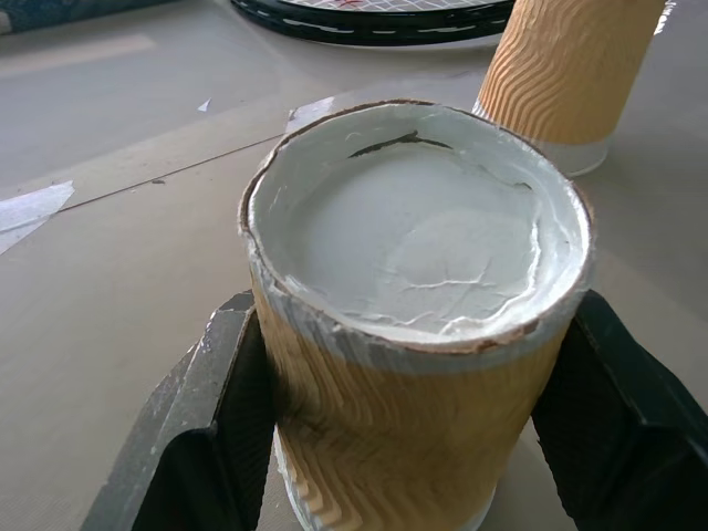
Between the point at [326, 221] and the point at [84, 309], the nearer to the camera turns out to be the point at [326, 221].
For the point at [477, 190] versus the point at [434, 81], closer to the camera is the point at [477, 190].
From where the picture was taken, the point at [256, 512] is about 7.3 centimetres away.
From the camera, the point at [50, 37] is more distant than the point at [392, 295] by 26.2 centimetres.
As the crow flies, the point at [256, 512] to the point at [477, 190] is 6.8 centimetres.
